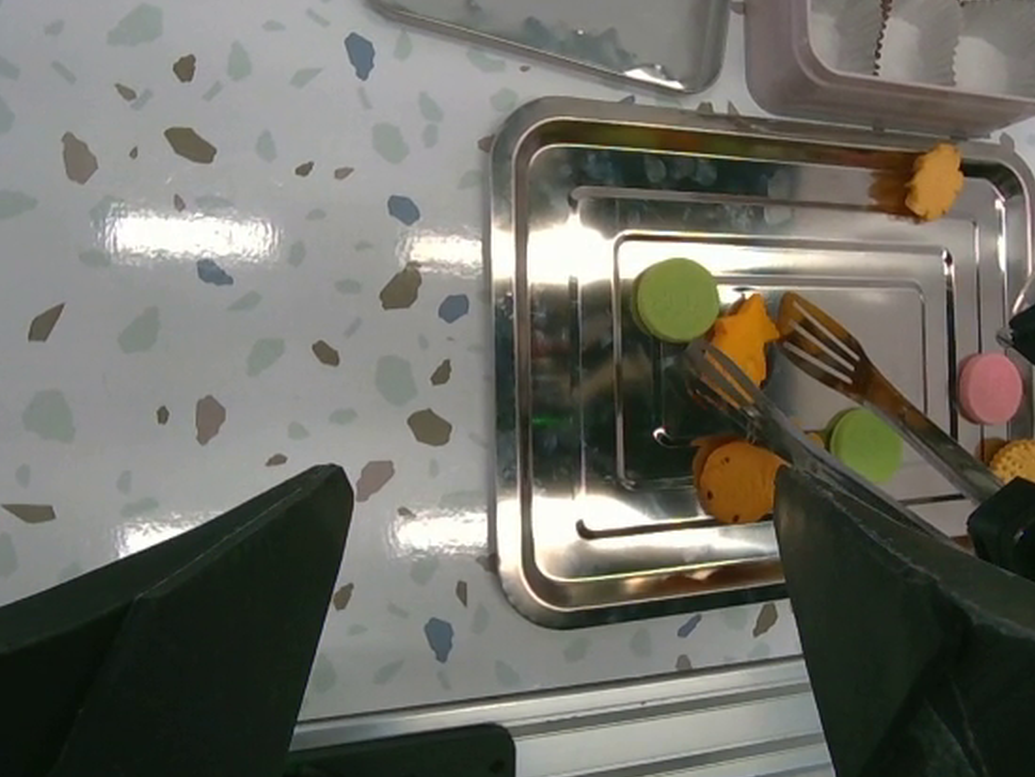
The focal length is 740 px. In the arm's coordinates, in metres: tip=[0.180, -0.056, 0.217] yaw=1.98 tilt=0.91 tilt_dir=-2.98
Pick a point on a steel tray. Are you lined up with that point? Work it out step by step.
Steel tray: at (606, 189)
Where the gripper would land, going straight down: (441, 421)
Gap right in the picture ≈ 0.081 m
Gap up in the picture ≈ 0.117 m
Picture right, in the arm's axes = (cos(yaw), sin(yaw)) = (cos(1.98), sin(1.98)) = (-0.398, 0.917)
Picture up, in the arm's axes = (-sin(yaw), cos(yaw)) = (-0.917, -0.398)
Move = gap right * picture right + gap up * picture up = 0.081 * (-0.398, 0.917) + 0.117 * (-0.917, -0.398) = (-0.140, 0.028) m
New position = tip + move = (0.180, -0.056) + (-0.140, 0.028) = (0.040, -0.028) m
Length of the move = sqrt((-0.140)^2 + 0.028^2) = 0.143 m
Lined up (within 0.02 m)? 0.143 >= 0.02, so no
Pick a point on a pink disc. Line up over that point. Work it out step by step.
Pink disc: at (990, 382)
Where the gripper would land, going straight down: (441, 421)
Gap right in the picture ≈ 0.327 m
Gap up in the picture ≈ 0.018 m
Picture right, in the arm's axes = (cos(yaw), sin(yaw)) = (cos(1.98), sin(1.98)) = (-0.398, 0.917)
Picture up, in the arm's axes = (-sin(yaw), cos(yaw)) = (-0.917, -0.398)
Move = gap right * picture right + gap up * picture up = 0.327 * (-0.398, 0.917) + 0.018 * (-0.917, -0.398) = (-0.147, 0.293) m
New position = tip + move = (0.180, -0.056) + (-0.147, 0.293) = (0.033, 0.237) m
Length of the move = sqrt((-0.147)^2 + 0.293^2) = 0.328 m
Lined up already (within 0.02 m)? 0.328 >= 0.02, so no
